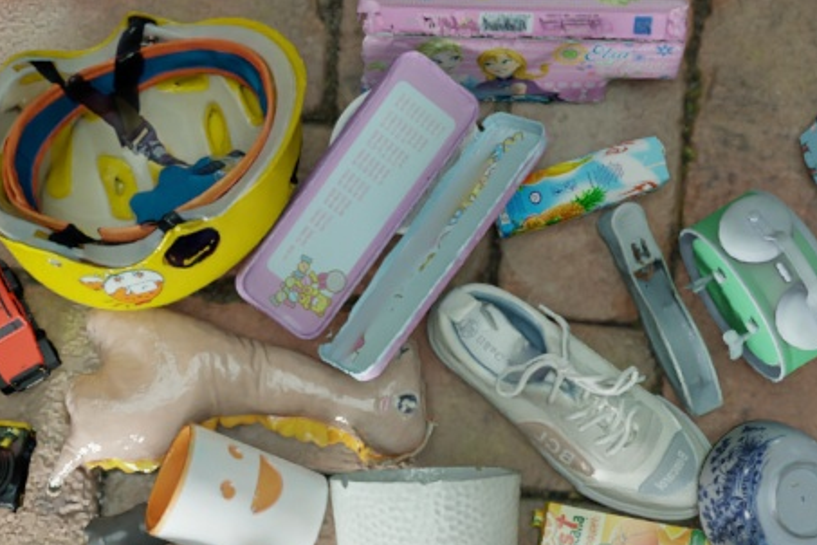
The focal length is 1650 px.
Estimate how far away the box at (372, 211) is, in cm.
114.7
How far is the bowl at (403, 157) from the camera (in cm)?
120.2
